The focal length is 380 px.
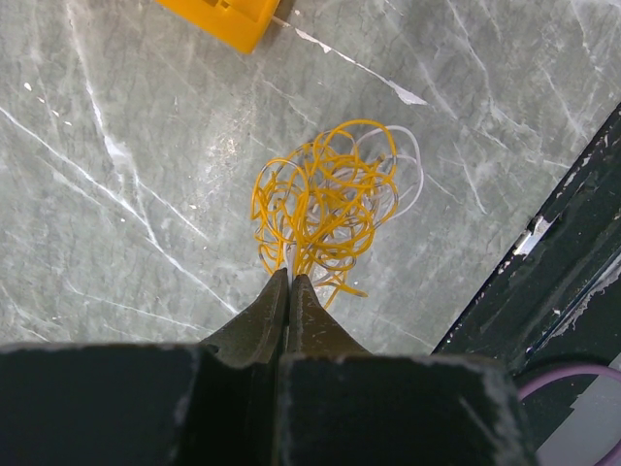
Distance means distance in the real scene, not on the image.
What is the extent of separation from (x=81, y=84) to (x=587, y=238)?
339mm

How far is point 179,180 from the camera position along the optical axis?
0.246m

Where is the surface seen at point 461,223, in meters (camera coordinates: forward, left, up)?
(0.253, -0.102, 0.008)

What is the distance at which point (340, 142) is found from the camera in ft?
0.774

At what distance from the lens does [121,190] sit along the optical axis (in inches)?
9.79

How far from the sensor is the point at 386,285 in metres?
0.270

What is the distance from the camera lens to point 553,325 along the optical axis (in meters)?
0.275

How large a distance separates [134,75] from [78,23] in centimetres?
3.9

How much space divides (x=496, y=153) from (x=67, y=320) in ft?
1.066

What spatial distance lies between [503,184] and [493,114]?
4.6 centimetres

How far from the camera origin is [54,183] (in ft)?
0.812

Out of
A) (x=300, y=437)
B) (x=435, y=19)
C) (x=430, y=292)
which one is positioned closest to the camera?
(x=300, y=437)

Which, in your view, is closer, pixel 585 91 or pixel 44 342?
pixel 585 91

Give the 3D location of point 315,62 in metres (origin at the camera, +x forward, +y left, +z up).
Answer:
(0.221, -0.004, 0.101)

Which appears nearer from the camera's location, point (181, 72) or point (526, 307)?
point (181, 72)

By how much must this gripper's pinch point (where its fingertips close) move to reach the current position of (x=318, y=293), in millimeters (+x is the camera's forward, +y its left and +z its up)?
(123, -13, -24)

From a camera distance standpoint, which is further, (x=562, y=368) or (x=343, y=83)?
(x=562, y=368)

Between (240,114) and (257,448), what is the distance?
20.1 centimetres

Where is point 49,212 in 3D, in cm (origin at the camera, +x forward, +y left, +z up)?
(25.4, 17.6, 1.6)

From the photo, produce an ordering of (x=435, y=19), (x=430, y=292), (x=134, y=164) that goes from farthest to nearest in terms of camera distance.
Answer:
(x=430, y=292)
(x=134, y=164)
(x=435, y=19)

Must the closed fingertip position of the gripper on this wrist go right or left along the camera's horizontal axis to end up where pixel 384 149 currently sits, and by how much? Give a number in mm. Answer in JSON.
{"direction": "right", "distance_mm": 53}

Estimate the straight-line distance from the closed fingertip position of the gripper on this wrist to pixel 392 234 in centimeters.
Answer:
12.5

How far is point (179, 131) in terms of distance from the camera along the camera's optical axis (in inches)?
9.26

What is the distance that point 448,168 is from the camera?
9.47 inches

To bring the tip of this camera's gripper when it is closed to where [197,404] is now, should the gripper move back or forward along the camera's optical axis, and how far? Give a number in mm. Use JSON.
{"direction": "back", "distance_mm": 112}

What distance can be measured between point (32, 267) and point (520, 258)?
344 mm

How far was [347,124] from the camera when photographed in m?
0.232
